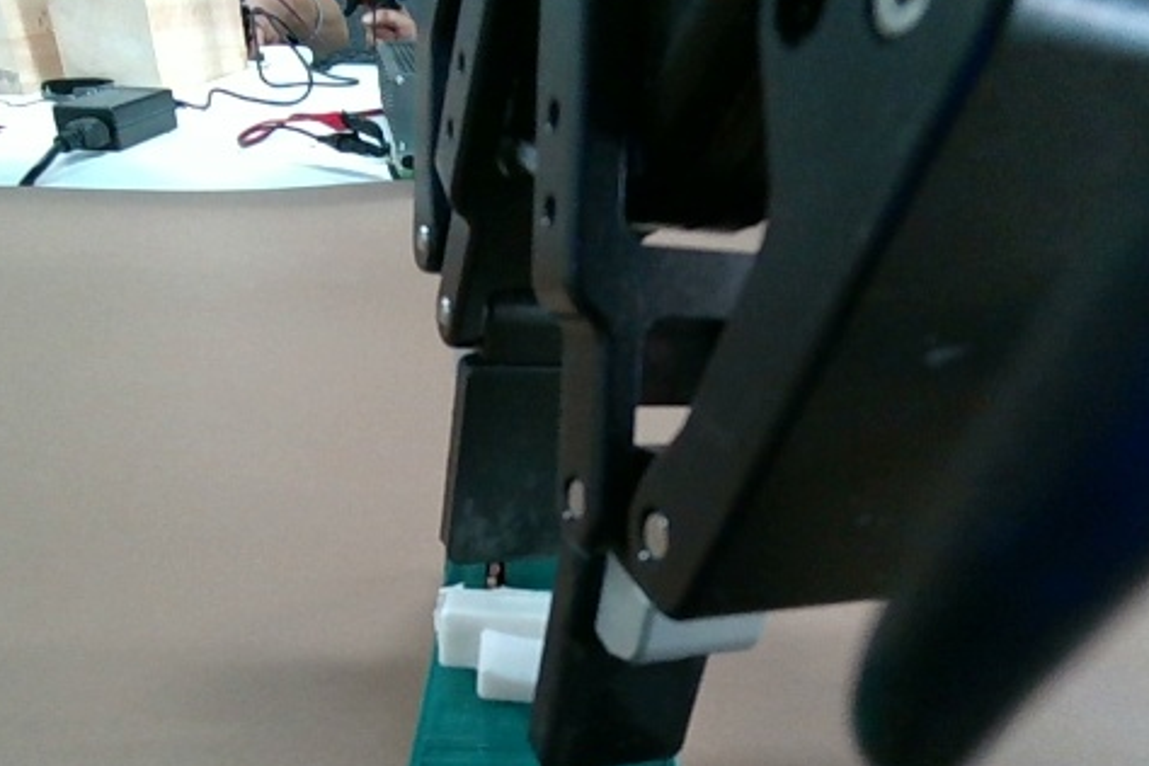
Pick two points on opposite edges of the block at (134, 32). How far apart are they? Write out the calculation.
Actual size ≈ 18.8 cm
Endpoints: (56, 32), (243, 32)
Apparent size = 243 - 56 = 187 px
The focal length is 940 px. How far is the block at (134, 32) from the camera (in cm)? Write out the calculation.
Distance = focal length * actual size / apparent size = 940 * 18.8 / 187 = 94.5 cm
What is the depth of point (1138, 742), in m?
0.193
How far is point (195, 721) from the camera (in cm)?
19.0
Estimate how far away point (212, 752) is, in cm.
18.3
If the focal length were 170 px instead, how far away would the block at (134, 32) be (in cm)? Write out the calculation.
Distance = focal length * actual size / apparent size = 170 * 18.8 / 187 = 17.1 cm
